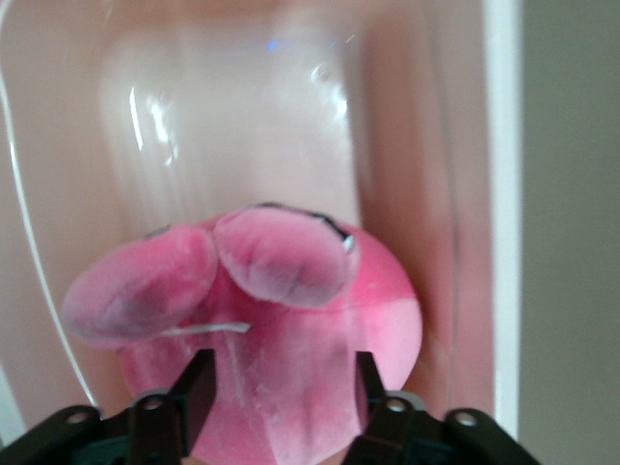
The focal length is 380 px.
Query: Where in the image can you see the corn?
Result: I can't spot any corn.
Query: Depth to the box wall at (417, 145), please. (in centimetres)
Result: Depth: 24.0 cm.
